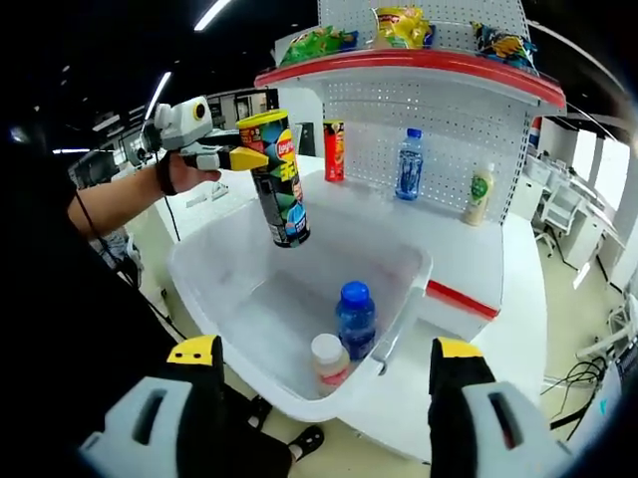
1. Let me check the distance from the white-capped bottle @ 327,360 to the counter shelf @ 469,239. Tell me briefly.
418 millimeters
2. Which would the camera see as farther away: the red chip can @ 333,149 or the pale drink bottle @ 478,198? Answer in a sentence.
The red chip can is deeper.
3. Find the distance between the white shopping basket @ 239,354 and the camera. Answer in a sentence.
The white shopping basket @ 239,354 sits about 189 millimeters away.
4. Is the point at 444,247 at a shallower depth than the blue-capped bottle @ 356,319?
no
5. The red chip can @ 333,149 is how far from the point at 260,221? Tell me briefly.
Best guess: 331 millimeters.
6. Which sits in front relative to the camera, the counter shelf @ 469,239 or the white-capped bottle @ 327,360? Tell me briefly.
Going with the white-capped bottle.
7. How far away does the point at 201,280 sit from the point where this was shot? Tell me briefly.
Close to 399 millimeters.
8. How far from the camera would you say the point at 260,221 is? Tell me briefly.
Approximately 502 millimeters.
